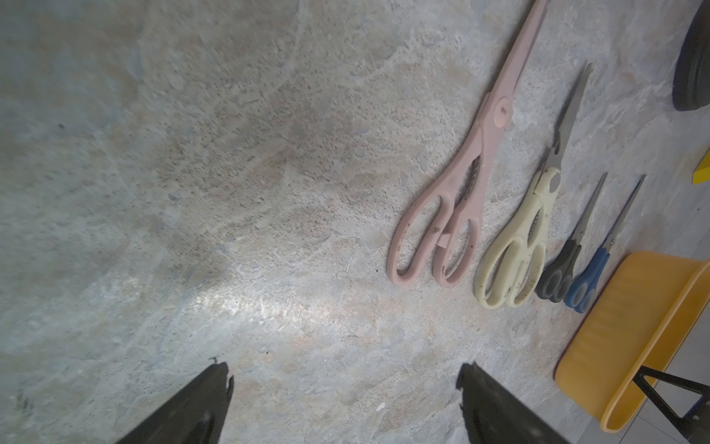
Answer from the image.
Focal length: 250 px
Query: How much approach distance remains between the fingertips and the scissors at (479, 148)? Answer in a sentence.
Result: The forward distance from the fingertips along the tool axis to the scissors at (479, 148) is 10.4cm.
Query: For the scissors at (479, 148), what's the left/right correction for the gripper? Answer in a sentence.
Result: The lateral shift required before the jaws line up with the scissors at (479, 148) is 8.6cm to the right.
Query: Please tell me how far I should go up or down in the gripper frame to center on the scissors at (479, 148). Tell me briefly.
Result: Go 6.1cm up.
